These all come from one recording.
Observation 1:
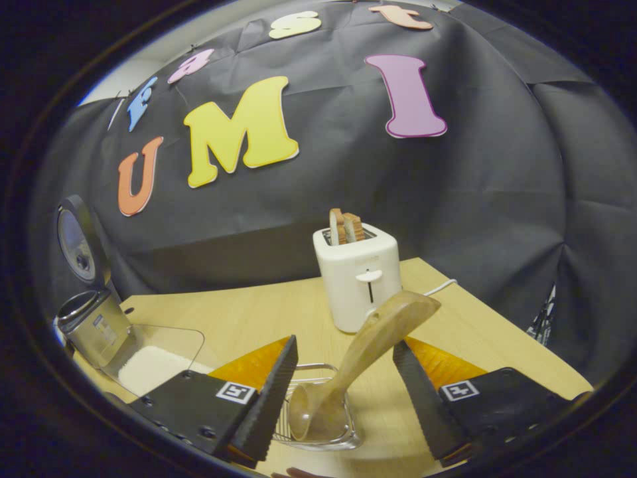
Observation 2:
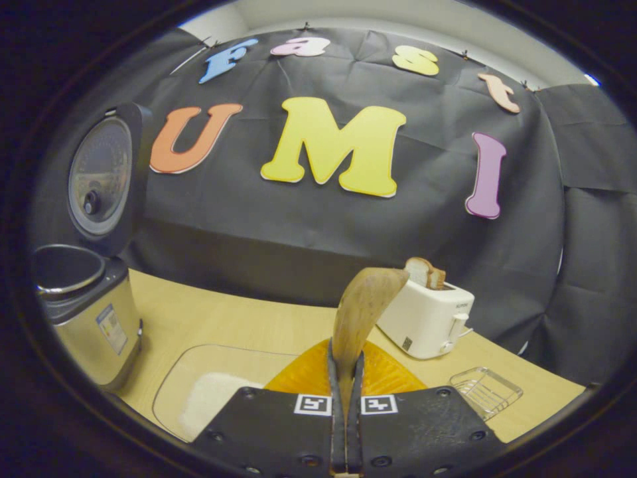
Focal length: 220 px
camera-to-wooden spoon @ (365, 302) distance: 10.4 cm
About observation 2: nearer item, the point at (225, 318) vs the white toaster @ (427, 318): the white toaster @ (427, 318)
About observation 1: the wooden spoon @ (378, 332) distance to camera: 10.0 cm
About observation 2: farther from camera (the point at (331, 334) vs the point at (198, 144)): the point at (198, 144)
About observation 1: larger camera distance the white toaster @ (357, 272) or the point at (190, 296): the point at (190, 296)
